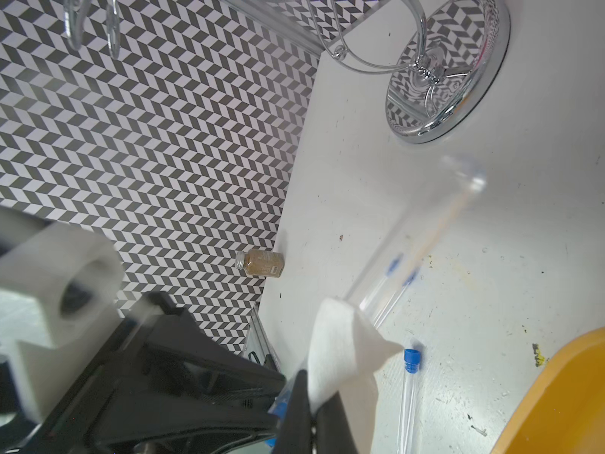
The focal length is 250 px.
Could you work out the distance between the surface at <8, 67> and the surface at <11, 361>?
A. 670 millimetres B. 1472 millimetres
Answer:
A
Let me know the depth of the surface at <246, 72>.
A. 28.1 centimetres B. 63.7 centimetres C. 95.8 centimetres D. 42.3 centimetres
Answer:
B
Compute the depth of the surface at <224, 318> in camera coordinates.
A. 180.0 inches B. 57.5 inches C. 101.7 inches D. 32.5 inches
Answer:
D
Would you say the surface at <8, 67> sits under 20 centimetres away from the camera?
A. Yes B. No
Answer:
B
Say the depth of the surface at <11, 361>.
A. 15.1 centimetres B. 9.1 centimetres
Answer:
B
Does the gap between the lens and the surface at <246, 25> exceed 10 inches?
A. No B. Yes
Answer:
B
